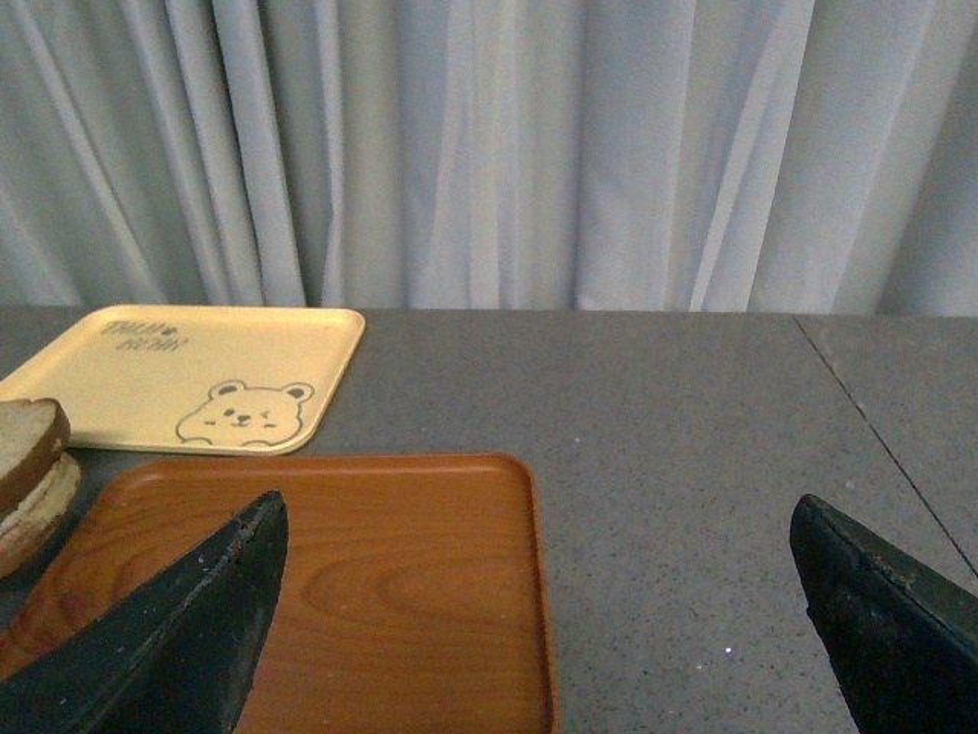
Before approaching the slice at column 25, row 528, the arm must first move 11in left and 7in down.
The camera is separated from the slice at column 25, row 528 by 14in.
